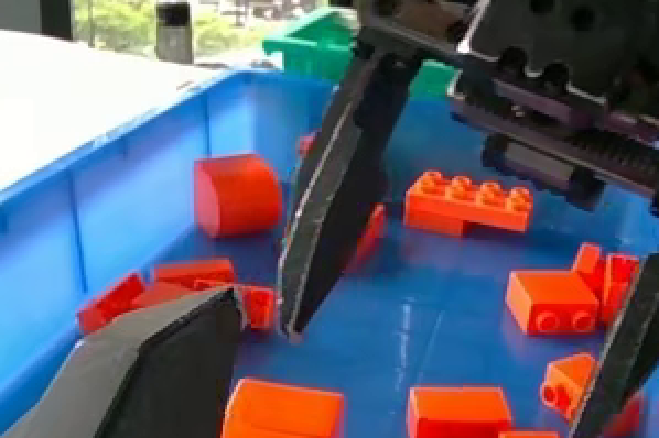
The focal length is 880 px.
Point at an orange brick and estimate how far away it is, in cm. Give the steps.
Location: (547, 300)
Opposite edges: (508, 302), (598, 302)
Size in the image = 598 - 508 = 90 px
Actual size: about 3.8 cm
Distance = focal length * actual size / size in the image = 880 * 3.8 / 90 = 37.2 cm
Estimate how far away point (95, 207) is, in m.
0.333
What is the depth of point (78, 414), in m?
0.070
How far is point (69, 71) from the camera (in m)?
0.660
